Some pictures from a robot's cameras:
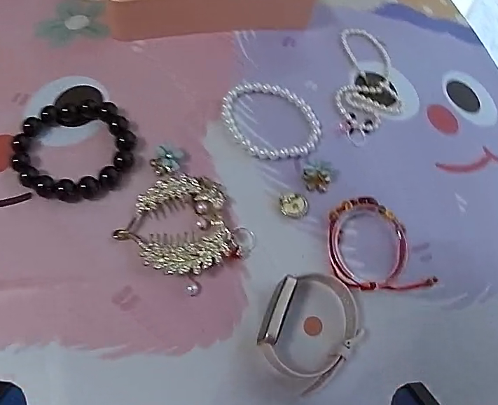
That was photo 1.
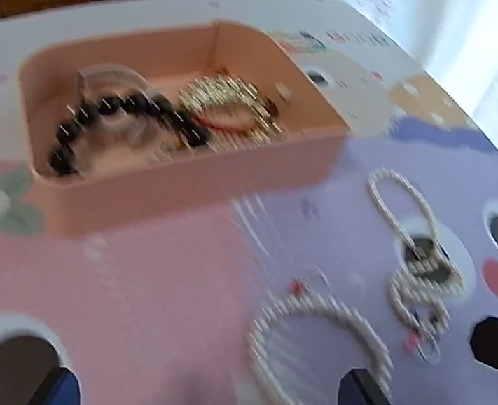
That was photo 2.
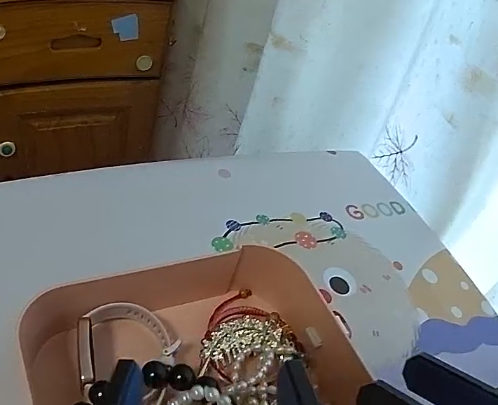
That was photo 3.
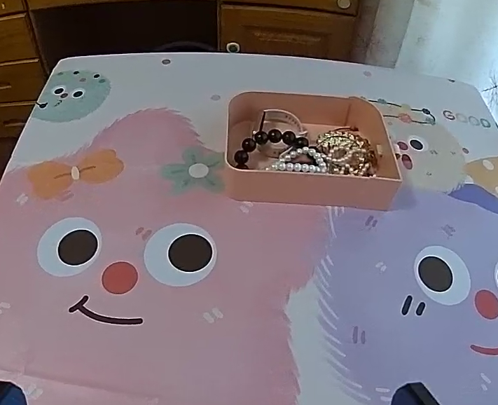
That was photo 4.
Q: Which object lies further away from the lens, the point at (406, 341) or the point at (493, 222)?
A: point at (493, 222)
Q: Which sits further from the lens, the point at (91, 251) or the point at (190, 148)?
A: point at (190, 148)
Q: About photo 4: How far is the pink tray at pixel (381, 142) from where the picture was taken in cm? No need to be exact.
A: 47
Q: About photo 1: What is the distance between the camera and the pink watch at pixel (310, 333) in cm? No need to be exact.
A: 26
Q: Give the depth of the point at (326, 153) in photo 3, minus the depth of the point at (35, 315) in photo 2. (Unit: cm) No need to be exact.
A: 32
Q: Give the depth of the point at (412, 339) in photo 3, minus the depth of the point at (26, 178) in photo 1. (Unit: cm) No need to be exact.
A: 5
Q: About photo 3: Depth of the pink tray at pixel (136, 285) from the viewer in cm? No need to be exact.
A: 24
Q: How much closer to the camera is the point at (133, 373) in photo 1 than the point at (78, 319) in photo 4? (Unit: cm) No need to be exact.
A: 12
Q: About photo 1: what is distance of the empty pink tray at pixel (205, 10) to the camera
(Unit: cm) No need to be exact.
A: 34
